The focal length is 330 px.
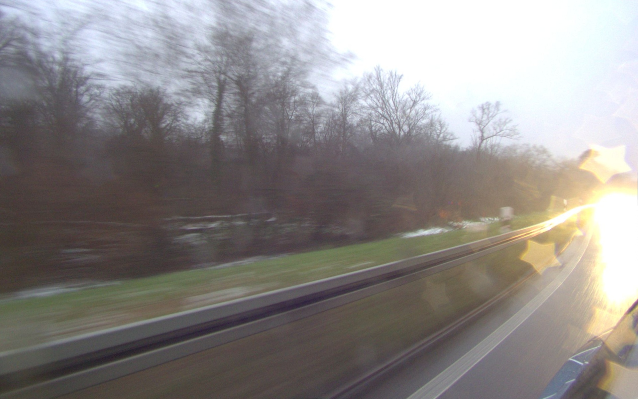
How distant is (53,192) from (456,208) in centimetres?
2237

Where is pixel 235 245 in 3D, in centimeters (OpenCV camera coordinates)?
(-241, 145, 1001)

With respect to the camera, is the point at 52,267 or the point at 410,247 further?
the point at 52,267

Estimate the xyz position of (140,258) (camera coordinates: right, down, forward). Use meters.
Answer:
(-4.65, 1.62, 8.80)

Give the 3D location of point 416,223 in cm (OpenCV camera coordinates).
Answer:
(576, 151, 1867)

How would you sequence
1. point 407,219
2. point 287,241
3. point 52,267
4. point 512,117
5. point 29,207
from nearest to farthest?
point 29,207 < point 52,267 < point 287,241 < point 407,219 < point 512,117

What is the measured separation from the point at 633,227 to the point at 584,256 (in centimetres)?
1167

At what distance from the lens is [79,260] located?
8897 millimetres

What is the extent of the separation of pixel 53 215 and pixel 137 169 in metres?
2.46

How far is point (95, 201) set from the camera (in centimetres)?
809

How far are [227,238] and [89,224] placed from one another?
12.1ft

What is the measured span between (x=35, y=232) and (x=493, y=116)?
68365 mm

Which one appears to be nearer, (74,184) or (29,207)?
(29,207)

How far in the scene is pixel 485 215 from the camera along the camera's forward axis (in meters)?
27.9

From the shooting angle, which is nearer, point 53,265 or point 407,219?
point 53,265

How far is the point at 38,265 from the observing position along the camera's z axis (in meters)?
7.79

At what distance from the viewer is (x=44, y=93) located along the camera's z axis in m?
7.35

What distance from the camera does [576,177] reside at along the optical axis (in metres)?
73.6

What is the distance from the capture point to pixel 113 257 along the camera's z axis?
8547 millimetres

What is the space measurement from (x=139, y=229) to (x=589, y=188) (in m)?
47.1

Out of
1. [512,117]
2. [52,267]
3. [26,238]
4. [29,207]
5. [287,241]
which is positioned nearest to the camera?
[29,207]

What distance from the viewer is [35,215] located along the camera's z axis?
7.73 m

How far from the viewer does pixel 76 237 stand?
301 inches
